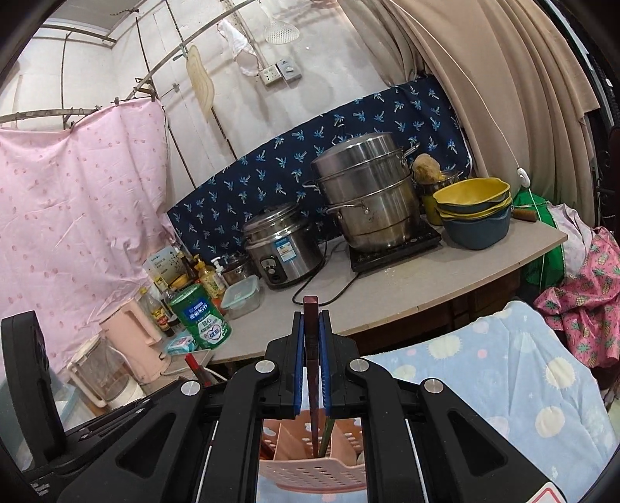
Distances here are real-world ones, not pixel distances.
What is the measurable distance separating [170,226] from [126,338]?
757 mm

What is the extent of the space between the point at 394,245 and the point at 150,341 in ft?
2.562

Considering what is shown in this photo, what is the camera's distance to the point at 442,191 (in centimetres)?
63.4

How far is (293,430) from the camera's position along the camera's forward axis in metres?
0.235

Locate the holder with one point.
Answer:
[310, 478]

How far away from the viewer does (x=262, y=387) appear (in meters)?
0.070

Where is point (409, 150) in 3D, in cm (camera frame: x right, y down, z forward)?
(29.3, -32.9, 62.3)

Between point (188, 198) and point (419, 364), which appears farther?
point (188, 198)

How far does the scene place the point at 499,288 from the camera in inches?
21.91

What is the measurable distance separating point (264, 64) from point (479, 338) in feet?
4.243

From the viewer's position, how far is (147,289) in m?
0.900

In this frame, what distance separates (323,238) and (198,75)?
37.21 inches

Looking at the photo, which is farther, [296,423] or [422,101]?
[422,101]

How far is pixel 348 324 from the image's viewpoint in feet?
1.728

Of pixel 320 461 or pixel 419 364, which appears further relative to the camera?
pixel 419 364

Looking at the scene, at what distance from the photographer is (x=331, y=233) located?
1.086m

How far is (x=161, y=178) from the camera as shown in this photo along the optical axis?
3.366 ft

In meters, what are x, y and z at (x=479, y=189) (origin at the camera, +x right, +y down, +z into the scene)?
(0.512, -0.218, 0.581)
